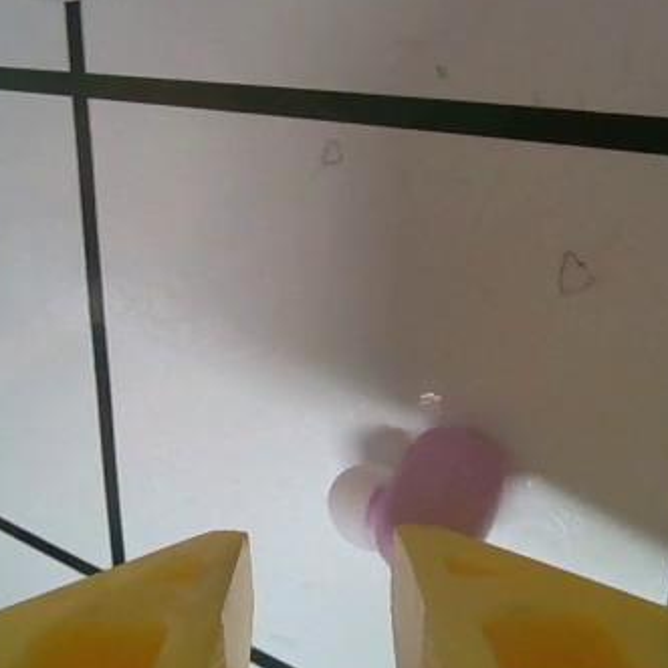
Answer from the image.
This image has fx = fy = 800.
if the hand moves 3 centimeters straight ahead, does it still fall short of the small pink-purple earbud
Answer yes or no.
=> No
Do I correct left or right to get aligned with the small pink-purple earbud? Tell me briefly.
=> The small pink-purple earbud is positioned to the gripper's right.
